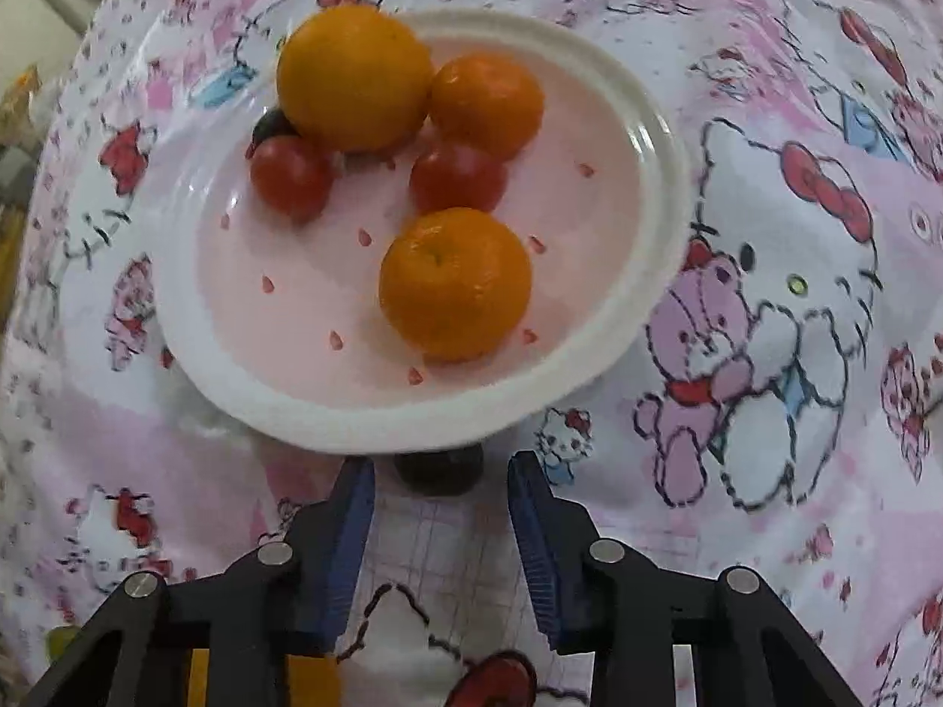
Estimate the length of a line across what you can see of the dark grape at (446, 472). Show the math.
True size ≈ 2.5 cm
Edge pixels: (400, 479), (483, 467)
Size in the image = √((483 - 400)² + (479 - 467)²) = 84 px
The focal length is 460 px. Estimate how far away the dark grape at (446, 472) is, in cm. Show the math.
Depth = focal length · true size / size in the image = 460 · 2.5 / 84 = 13.7 cm
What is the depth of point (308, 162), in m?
0.159
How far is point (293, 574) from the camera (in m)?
0.074
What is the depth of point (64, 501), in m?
0.150
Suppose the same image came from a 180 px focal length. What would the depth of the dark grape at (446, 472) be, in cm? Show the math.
Depth = focal length · true size / size in the image = 180 · 2.5 / 84 = 5.4 cm
